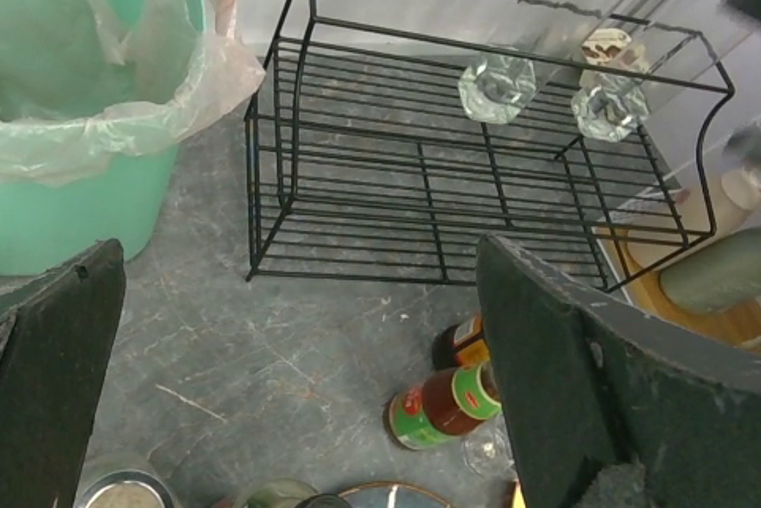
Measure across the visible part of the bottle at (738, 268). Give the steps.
Physical span ≈ 7.5 cm
Edges: (725, 237), (751, 298)
Apparent span = √((751 - 725)² + (298 - 237)²) = 66 px
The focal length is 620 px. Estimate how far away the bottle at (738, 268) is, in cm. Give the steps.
Depth = focal length × physical span / apparent span = 620 × 7.5 / 66 = 70.5 cm
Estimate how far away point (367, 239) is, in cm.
67.7
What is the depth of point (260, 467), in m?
0.53
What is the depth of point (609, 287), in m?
0.73
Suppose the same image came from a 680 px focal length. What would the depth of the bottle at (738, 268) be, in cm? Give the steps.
Depth = focal length × physical span / apparent span = 680 × 7.5 / 66 = 77.3 cm
